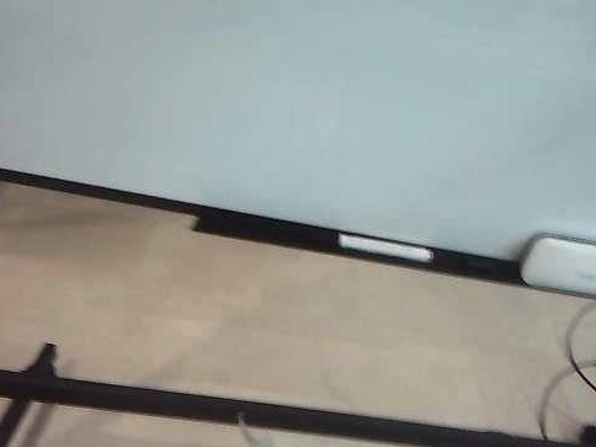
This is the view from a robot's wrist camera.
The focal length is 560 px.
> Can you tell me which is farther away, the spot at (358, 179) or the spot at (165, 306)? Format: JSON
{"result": "spot at (165, 306)"}
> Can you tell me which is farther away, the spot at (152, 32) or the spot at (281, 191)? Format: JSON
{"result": "spot at (281, 191)"}
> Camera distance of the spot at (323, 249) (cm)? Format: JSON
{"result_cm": 63}
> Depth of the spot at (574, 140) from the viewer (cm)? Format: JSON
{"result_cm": 56}
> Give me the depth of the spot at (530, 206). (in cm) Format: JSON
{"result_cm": 60}
